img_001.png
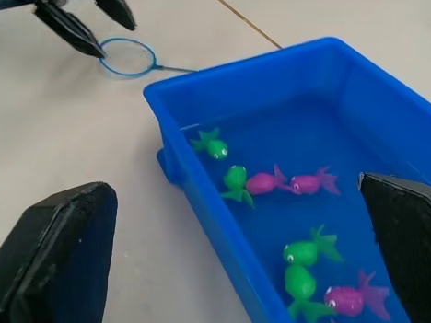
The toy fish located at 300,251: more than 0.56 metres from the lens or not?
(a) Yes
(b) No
(b) No
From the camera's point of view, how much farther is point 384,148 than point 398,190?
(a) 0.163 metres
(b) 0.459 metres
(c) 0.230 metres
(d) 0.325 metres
(c) 0.230 metres
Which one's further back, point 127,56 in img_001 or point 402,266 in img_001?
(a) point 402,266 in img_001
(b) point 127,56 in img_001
(b) point 127,56 in img_001
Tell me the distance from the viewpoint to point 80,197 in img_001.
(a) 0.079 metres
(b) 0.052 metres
(a) 0.079 metres
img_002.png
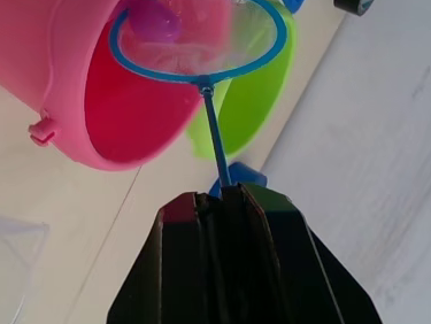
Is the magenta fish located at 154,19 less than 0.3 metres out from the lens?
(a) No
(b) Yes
(b) Yes
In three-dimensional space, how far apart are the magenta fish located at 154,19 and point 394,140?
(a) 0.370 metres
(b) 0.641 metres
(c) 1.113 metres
(b) 0.641 metres
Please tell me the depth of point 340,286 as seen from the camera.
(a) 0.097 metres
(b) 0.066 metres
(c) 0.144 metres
(b) 0.066 metres
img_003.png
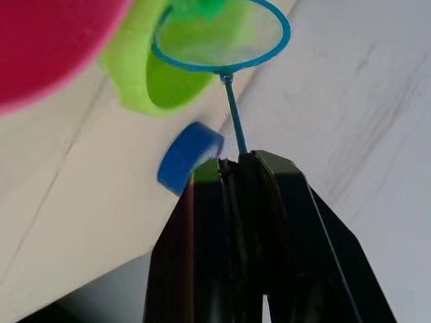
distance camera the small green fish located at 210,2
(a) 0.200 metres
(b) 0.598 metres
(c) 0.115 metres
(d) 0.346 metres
(a) 0.200 metres
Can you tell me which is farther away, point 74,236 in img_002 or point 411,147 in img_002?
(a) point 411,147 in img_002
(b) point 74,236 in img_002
(a) point 411,147 in img_002
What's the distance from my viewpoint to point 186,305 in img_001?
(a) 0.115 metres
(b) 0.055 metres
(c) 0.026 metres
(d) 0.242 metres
(d) 0.242 metres
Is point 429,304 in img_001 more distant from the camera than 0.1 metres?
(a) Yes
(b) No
(b) No
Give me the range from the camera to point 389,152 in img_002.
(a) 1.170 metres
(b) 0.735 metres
(b) 0.735 metres
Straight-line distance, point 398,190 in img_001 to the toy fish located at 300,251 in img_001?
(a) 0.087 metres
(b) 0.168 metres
(b) 0.168 metres
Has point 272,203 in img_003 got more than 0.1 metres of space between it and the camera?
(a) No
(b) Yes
(a) No
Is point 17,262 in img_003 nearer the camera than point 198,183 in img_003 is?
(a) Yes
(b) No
(b) No
